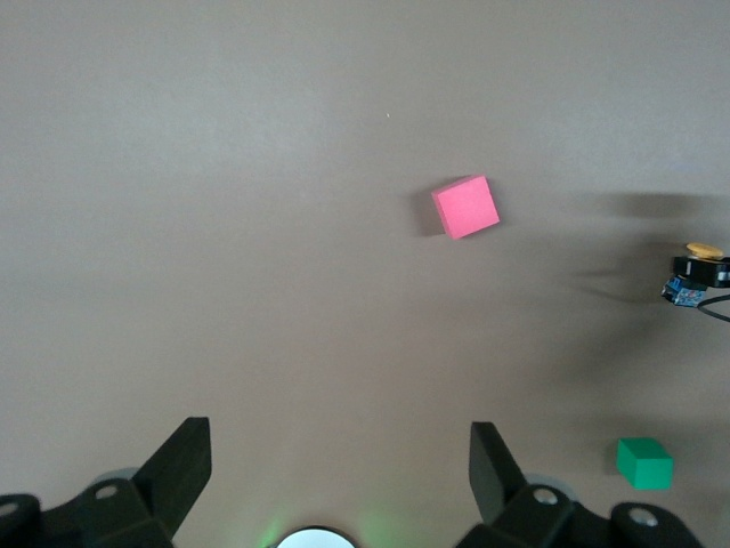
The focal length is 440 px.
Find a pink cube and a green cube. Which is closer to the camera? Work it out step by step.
Pink cube: at (464, 204), depth ~ 52.6 cm
Green cube: at (645, 462), depth ~ 60.8 cm
Compare the depths: 52.6 < 60.8
Closer to the camera: pink cube
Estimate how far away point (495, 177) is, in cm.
57.3
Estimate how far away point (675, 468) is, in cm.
66.4
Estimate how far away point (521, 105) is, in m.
0.552
